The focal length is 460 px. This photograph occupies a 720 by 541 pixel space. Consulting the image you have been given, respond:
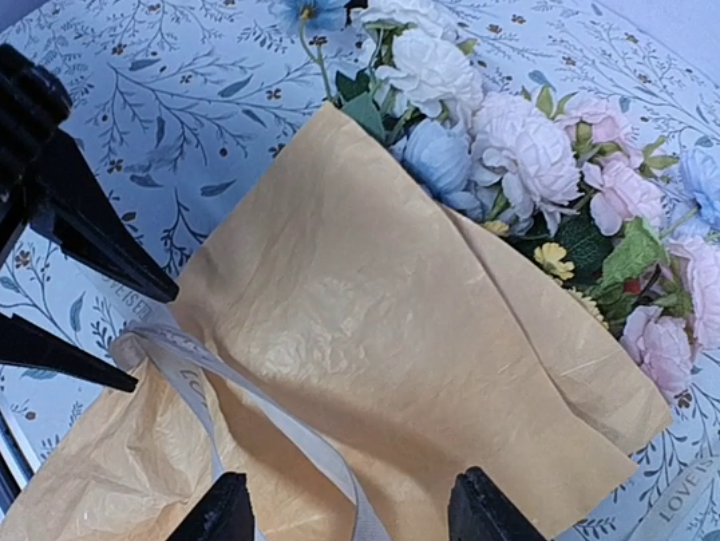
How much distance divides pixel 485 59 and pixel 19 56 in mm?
389

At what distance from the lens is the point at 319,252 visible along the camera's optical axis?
18.9 cm

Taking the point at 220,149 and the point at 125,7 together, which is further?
the point at 125,7

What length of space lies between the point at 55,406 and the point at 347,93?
0.28 metres

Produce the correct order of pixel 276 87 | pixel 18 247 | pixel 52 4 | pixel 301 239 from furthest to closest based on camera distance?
pixel 52 4, pixel 276 87, pixel 18 247, pixel 301 239

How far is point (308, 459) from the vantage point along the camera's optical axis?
6.78 inches

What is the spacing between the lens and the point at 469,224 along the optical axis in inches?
7.50

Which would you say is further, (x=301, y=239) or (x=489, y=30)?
(x=489, y=30)

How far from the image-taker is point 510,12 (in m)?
0.41

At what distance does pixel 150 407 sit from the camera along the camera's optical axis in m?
0.19

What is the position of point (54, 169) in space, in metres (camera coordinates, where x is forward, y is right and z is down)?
(0.127, -0.103, -0.034)

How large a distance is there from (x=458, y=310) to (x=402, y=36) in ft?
0.58

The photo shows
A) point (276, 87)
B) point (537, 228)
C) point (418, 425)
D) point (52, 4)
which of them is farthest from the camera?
point (52, 4)

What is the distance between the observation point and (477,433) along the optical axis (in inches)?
7.12

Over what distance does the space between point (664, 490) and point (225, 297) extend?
290 mm

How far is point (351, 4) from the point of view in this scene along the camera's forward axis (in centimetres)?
37.0

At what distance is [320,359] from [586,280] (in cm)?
17.3

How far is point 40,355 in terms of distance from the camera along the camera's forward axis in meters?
0.12

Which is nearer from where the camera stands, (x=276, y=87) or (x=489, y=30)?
(x=276, y=87)

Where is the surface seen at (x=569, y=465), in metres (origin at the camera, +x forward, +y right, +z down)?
(0.161, 0.086, 0.079)

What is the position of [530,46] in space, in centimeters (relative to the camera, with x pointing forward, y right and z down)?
(38.7, 16.9, -21.7)

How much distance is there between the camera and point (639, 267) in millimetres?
236

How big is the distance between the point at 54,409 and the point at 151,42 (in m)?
0.35
